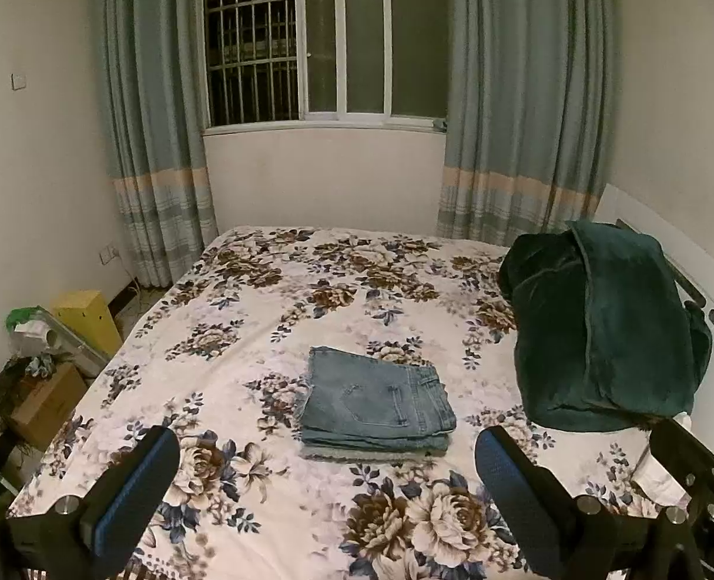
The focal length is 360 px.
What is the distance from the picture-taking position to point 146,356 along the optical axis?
3.329 ft

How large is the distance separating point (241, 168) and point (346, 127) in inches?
25.86

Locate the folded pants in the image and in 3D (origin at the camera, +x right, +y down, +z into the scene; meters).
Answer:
(378, 405), at (0.050, 0.250, 0.753)

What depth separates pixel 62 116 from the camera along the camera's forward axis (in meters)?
1.331

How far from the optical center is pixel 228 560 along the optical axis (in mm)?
518

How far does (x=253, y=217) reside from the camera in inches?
82.38

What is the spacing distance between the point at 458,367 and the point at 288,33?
6.547 feet

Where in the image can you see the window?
[322,33]

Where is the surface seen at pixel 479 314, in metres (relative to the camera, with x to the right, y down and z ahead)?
(0.444, 0.081, 1.247)

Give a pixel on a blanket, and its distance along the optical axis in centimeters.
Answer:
[603,334], 82.2 centimeters

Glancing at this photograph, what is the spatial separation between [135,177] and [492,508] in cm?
237.7

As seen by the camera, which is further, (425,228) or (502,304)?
(425,228)

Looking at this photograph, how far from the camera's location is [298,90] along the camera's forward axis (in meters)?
1.853

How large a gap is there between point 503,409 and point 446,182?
1262 millimetres

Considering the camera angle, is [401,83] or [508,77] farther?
[401,83]

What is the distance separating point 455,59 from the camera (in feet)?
4.742

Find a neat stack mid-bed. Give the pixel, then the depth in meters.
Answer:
(263,545), 0.561 meters

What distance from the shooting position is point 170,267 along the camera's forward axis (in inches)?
84.77

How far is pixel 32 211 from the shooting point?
4.184 feet

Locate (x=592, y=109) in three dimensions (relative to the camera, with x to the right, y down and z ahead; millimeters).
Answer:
(1253, -972, 1420)

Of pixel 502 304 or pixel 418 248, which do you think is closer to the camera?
pixel 502 304
